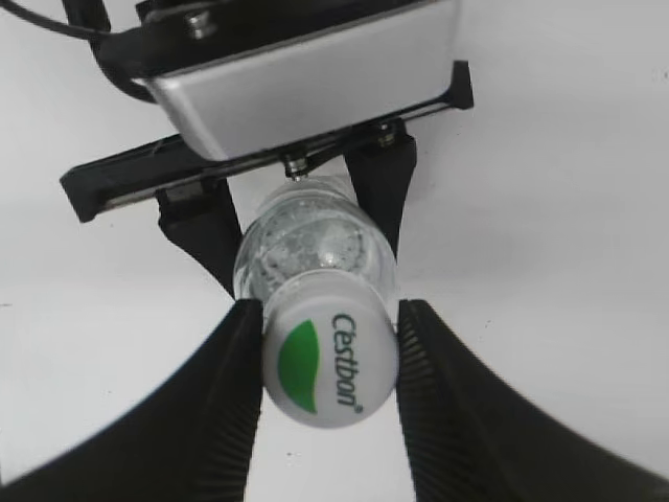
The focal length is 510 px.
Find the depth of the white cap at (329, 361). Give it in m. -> approximately 0.109 metres
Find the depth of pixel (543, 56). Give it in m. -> approximately 0.274 metres
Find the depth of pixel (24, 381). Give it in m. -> approximately 0.286 metres
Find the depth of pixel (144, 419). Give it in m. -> approximately 0.074 metres
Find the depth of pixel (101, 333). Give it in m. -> approximately 0.285 metres
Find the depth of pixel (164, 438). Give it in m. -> approximately 0.069 metres
